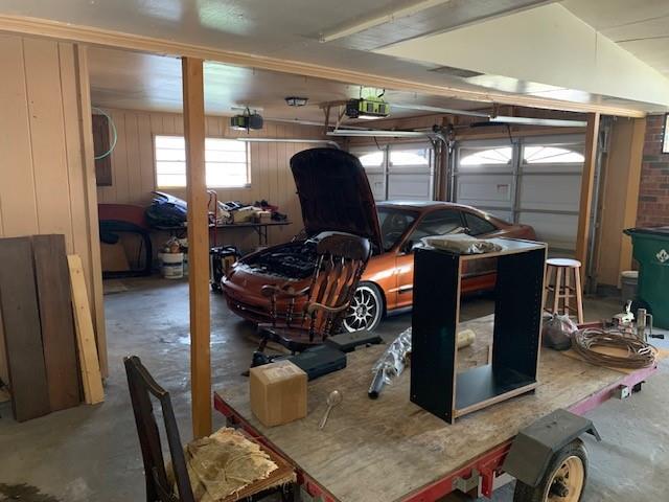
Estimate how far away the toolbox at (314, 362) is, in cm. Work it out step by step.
Endpoints: (288, 357), (346, 362)
Physical size ≈ 32.1 cm
Size in the image = √((346 − 288)² + (362 − 357)²) = 58 px
Focal length ≈ 490 px
Distance = focal length × physical size ÷ size in the image = 490 × 32.1 ÷ 58 = 271.2 cm
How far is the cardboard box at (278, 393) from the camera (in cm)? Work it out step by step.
Endpoints: (278, 360), (278, 425)
Physical size ≈ 28.0 cm
Size in the image = 425 − 360 = 65 px
Distance = focal length × physical size ÷ size in the image = 490 × 28.0 ÷ 65 = 211.1 cm
